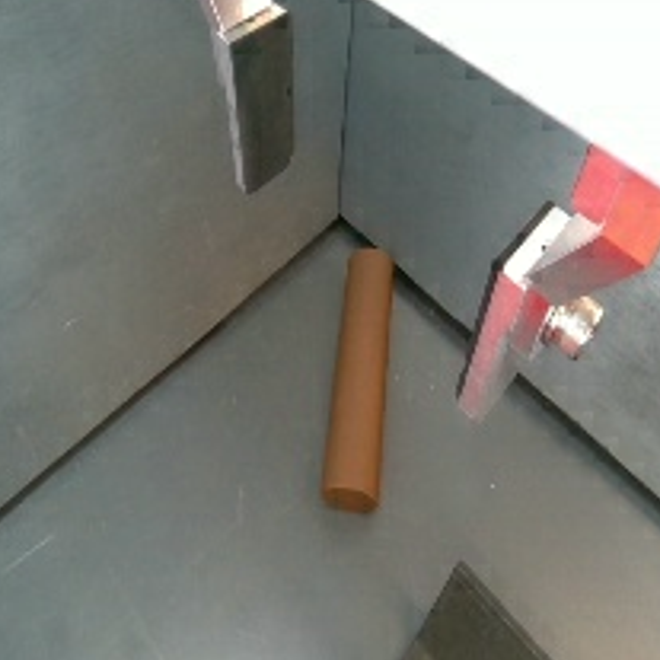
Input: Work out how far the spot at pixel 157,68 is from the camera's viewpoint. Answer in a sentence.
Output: The distance between the lens and the spot at pixel 157,68 is 13.2 in.
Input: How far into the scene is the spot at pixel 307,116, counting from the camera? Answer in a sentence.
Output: The z-distance from the camera to the spot at pixel 307,116 is 15.6 in.
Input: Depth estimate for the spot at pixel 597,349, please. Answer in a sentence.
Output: The spot at pixel 597,349 lies at roughly 12.3 in from the camera.
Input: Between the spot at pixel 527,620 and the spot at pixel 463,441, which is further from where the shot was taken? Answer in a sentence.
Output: For the spot at pixel 463,441 versus the spot at pixel 527,620, the deeper object is the spot at pixel 463,441.
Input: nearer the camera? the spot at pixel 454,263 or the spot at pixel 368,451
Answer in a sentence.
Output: In the depth comparison of the spot at pixel 454,263 and the spot at pixel 368,451, the closer one is the spot at pixel 368,451.
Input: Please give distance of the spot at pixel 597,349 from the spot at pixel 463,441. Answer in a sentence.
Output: In the real scene, the spot at pixel 597,349 and the spot at pixel 463,441 are separated by 3.7 in, point to point.
